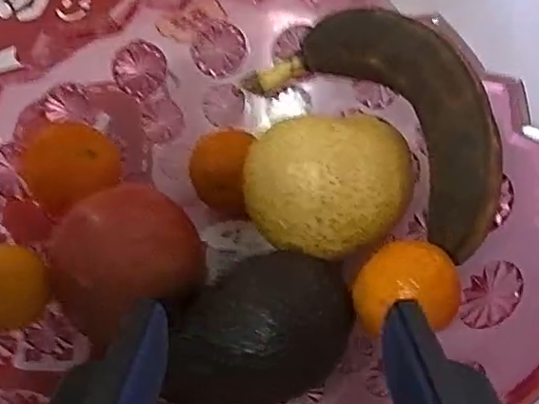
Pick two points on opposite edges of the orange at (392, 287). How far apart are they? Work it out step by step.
Actual size ≈ 3.9 cm
Opposite edges: (353, 291), (459, 281)
Size in pixels = √((459 - 353)² + (291 - 281)²) = 106 px
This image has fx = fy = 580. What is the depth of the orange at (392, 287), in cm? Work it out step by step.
Distance = focal length × actual size / size in pixels = 580 × 3.9 / 106 = 21.3 cm
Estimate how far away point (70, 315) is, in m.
0.216
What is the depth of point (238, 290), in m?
0.208
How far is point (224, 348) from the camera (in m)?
0.198
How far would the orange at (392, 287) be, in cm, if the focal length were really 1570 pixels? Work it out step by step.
Distance = focal length × actual size / size in pixels = 1570 × 3.9 / 106 = 57.8 cm
